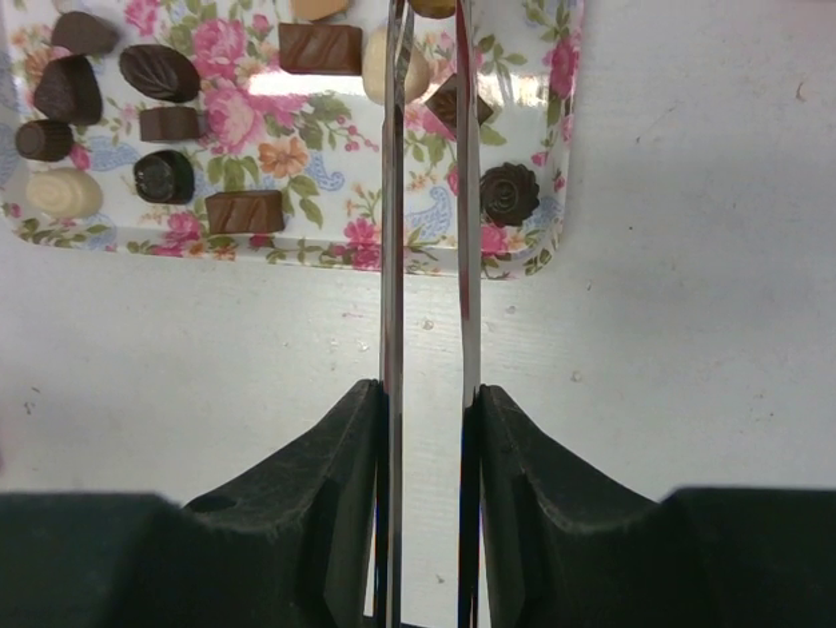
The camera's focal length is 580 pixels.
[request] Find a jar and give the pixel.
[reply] I can't tell, because I don't see any jar.
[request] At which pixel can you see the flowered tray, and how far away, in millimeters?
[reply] column 238, row 134, 283 mm
